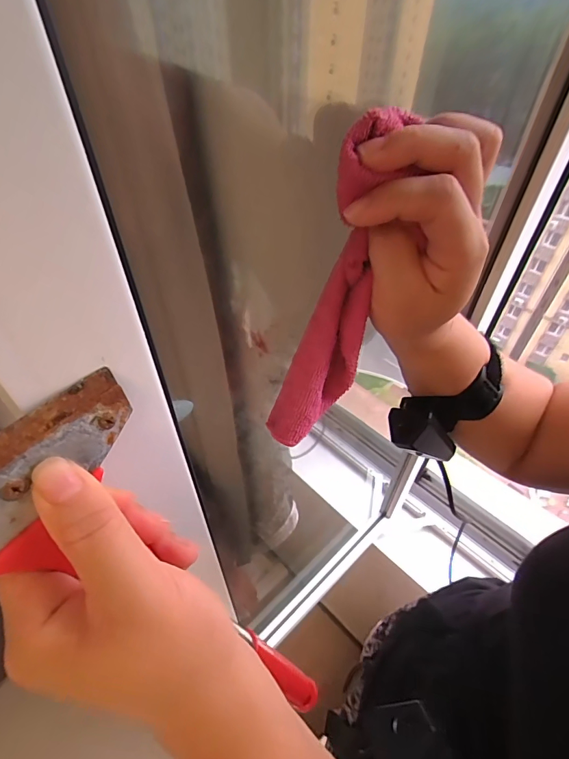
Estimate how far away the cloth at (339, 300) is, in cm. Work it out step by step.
Opposite edges: (390, 108), (298, 443)
Real size ≈ 19.6 cm
Size in the image = sqrt((390 - 298)^2 + (443 - 108)^2) = 347 px
Focal length ≈ 400 px
Distance from the camera = focal length * real size / size in the image = 400 * 19.6 / 347 = 22.6 cm
